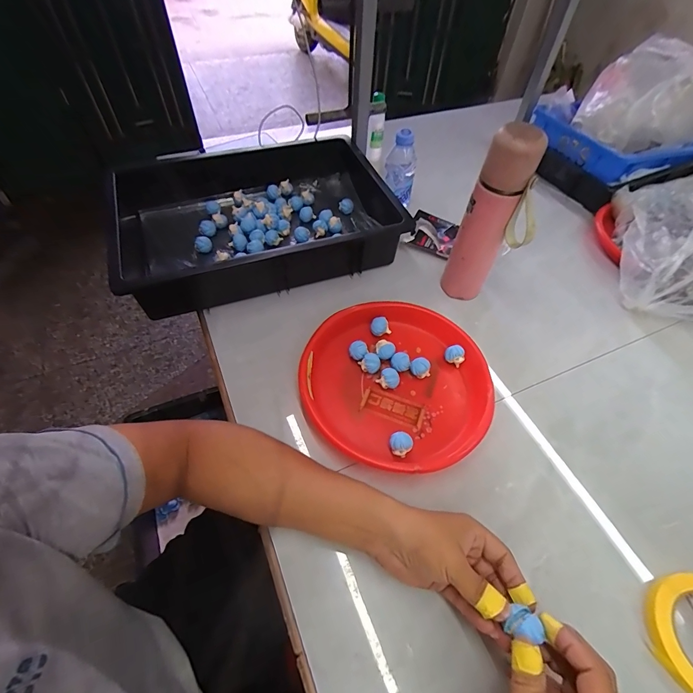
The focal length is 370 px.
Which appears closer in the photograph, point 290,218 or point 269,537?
point 269,537

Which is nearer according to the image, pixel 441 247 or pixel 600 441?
pixel 600 441

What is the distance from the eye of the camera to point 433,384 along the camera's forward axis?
20.55 inches

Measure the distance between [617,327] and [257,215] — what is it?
0.64m

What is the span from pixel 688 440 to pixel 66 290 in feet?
6.52

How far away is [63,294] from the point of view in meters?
1.56

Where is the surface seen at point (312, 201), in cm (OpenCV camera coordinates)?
(-6.6, -28.4, 72.3)

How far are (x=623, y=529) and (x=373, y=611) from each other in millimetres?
303

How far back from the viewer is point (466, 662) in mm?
349

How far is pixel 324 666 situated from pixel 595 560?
0.987 feet

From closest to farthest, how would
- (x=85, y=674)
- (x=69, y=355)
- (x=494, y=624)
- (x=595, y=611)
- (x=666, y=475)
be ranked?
1. (x=85, y=674)
2. (x=494, y=624)
3. (x=595, y=611)
4. (x=666, y=475)
5. (x=69, y=355)

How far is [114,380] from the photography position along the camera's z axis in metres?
1.28

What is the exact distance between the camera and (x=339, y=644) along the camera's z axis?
358mm

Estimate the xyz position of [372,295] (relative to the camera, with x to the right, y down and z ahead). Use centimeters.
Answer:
(4.3, -8.4, 60.7)

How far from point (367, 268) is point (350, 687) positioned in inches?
21.36

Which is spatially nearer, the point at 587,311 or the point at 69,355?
the point at 587,311

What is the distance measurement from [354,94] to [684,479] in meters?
0.77

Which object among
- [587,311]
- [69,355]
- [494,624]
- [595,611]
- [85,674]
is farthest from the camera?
[69,355]

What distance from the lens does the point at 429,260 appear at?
66.3 centimetres

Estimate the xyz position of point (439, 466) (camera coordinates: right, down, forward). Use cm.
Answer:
(10.9, 14.1, 43.2)

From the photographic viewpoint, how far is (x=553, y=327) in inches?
23.43

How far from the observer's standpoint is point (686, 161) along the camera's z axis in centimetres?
78.3

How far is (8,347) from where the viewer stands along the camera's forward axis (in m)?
1.32
